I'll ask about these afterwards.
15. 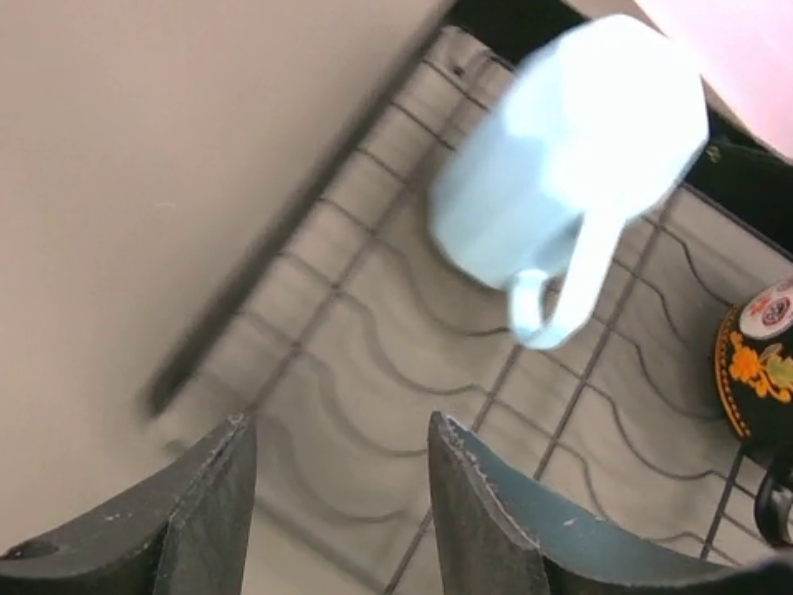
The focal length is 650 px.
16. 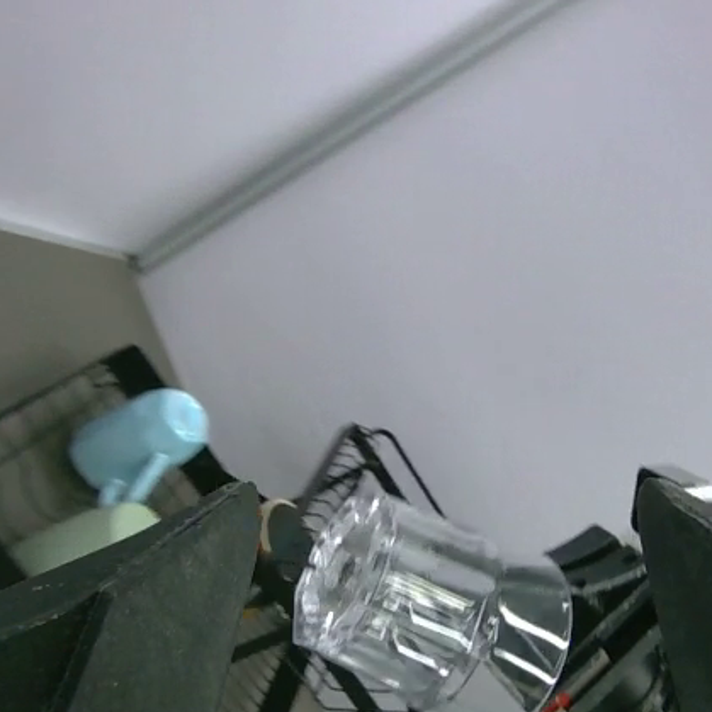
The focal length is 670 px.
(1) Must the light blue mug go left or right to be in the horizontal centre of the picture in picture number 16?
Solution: right
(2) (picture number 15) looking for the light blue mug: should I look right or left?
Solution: right
